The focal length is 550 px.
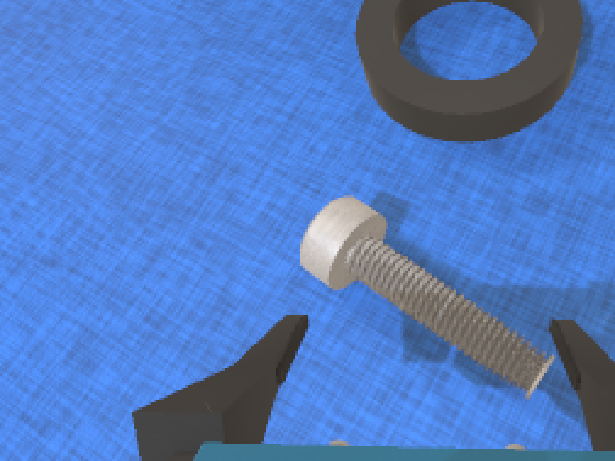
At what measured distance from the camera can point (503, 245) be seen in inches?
9.38

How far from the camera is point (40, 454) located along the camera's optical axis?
0.263 metres

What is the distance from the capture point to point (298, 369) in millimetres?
244

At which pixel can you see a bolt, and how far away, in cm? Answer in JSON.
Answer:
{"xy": [433, 303], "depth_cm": 20.9}

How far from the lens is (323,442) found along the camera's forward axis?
0.228 metres

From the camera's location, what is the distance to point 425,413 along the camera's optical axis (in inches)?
8.65

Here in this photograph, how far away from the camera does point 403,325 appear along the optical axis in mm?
237

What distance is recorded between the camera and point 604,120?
24.8 cm

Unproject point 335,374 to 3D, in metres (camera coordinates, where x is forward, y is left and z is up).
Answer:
(0.238, -0.014, -0.062)

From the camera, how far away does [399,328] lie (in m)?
0.238
